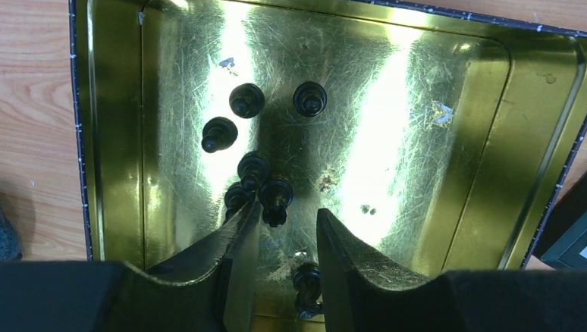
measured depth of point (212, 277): 0.066 m
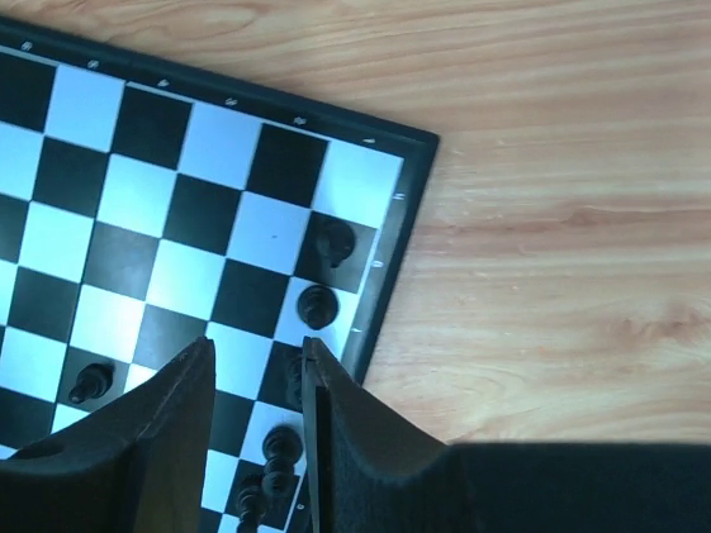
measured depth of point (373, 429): 0.084 m
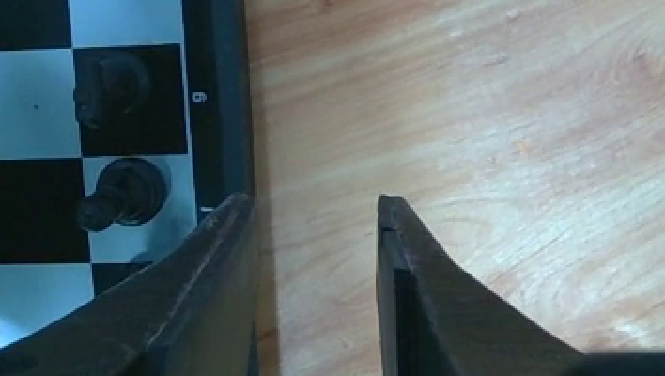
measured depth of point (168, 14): 0.224 m
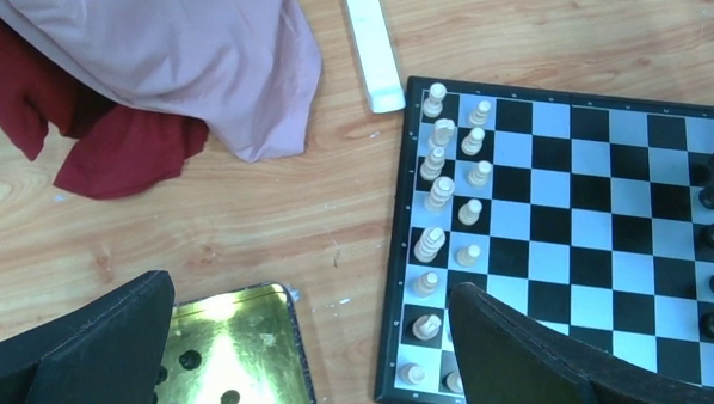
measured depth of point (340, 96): 0.482 m
